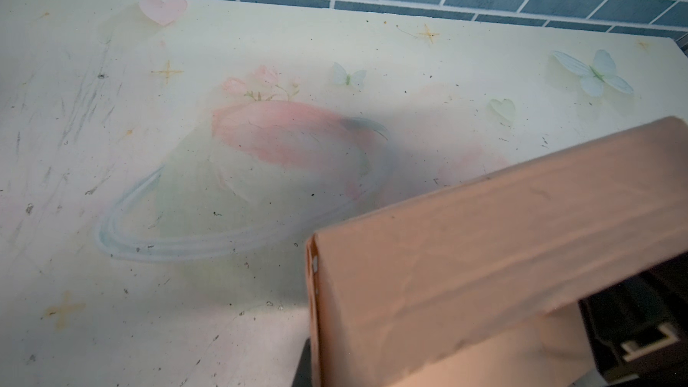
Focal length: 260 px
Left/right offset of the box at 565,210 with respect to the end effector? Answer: 81mm to the right, more or less.
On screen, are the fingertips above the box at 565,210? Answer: No.
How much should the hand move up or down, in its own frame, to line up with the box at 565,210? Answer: The gripper should go 47mm up.
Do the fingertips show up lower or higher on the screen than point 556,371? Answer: In the photo, the fingertips appear higher than point 556,371.
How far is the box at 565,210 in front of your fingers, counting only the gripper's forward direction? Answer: Roughly 11mm ahead of the tips.
